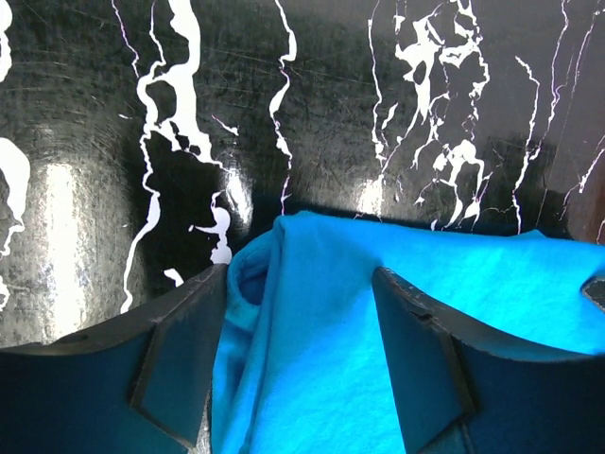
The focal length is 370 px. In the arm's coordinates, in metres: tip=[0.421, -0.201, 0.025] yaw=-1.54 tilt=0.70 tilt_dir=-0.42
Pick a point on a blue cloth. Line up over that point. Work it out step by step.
Blue cloth: at (301, 385)
Spot straight below the gripper: (299, 278)
Gap right in the image ≈ -0.003 m
Gap up in the image ≈ -0.041 m
Image right, in the arm's axes = (cos(yaw), sin(yaw)) = (cos(-1.54), sin(-1.54)) = (0.031, -1.000)
Image up, in the arm's axes = (-sin(yaw), cos(yaw)) = (1.000, 0.031)
Move = gap right · image right + gap up · image up = -0.003 · (0.031, -1.000) + (-0.041) · (1.000, 0.031) = (-0.041, 0.002) m
New position = tip + move = (0.421, -0.201) + (-0.041, 0.002) = (0.380, -0.199) m
Length of the move = √((-0.041)² + 0.002²) = 0.041 m
Lined up to begin with (within 0.02 m)? 0.041 ≥ 0.02, so no
